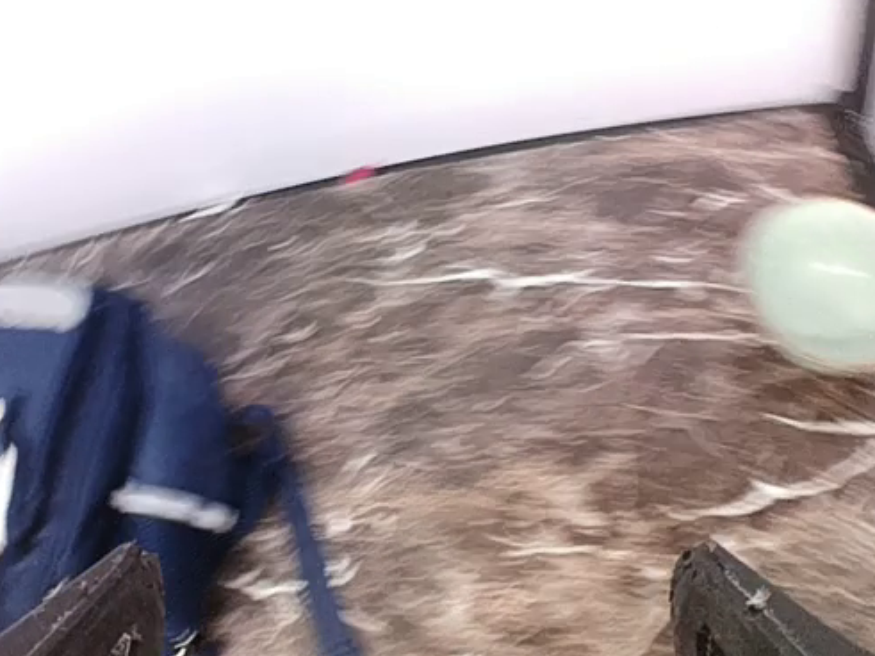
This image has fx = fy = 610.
how far do the fingers have to go forward to get to the pale green bowl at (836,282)

~226 mm.

how far left-right is the pale green bowl relative to the hand

Right by 262 mm.

